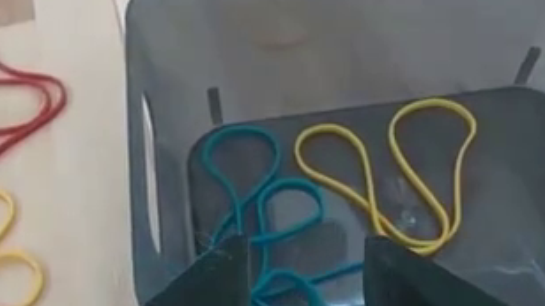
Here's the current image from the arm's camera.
Depth-wise, of the point at x=140, y=22 and the point at x=331, y=20, the nearer is the point at x=140, y=22.
The photo places the point at x=69, y=32 at a depth of 30.0 centimetres.
From the point at x=69, y=32 to the point at x=368, y=266 it is 24.8 centimetres.
